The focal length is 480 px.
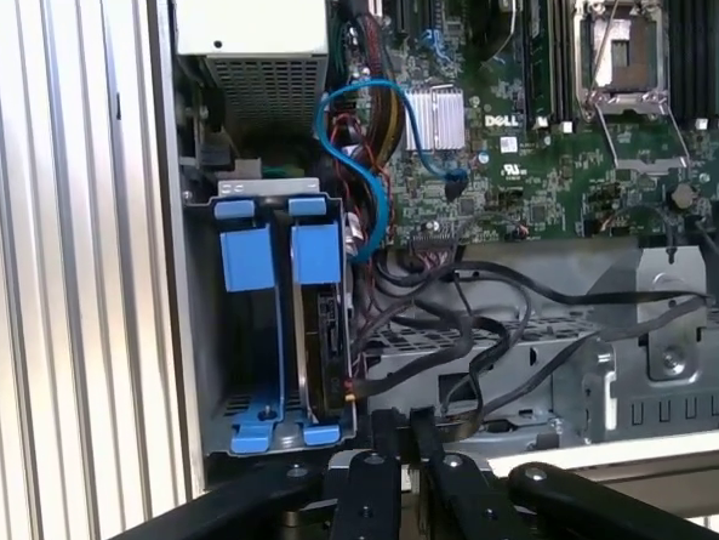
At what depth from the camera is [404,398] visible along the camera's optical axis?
11.26 inches

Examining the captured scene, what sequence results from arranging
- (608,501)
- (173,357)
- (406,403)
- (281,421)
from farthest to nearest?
(406,403), (281,421), (173,357), (608,501)

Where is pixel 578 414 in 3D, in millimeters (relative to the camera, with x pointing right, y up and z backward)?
(123, -81, -266)

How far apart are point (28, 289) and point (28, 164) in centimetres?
8.7

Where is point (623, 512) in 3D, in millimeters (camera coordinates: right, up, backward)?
(46, -42, -82)

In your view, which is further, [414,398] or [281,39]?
[414,398]

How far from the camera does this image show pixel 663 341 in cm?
30.8

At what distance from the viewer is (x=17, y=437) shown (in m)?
0.331

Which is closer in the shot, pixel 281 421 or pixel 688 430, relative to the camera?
pixel 281 421

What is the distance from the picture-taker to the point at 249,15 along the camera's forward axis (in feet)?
0.661

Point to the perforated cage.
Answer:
[520, 373]

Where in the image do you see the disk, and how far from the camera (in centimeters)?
(326,336), 22.5 centimeters

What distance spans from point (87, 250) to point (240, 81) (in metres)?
0.189

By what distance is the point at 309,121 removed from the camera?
30.8 centimetres

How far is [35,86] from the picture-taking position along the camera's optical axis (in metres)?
0.332

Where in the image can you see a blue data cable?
[378,206]

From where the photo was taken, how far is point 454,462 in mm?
105

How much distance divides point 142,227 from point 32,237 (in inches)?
2.89

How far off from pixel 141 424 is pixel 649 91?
1.550 feet

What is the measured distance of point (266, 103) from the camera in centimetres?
26.6
